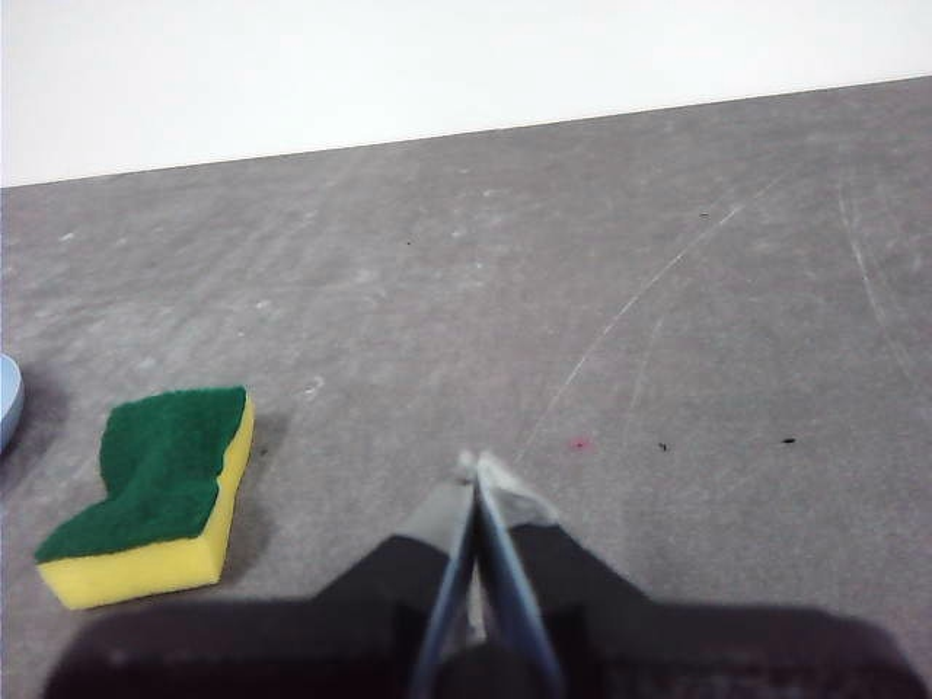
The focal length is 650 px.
The approach depth from the fingertips to the sponge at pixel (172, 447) is about 141 mm.
To bring the tool in line with the sponge, nudge it left.
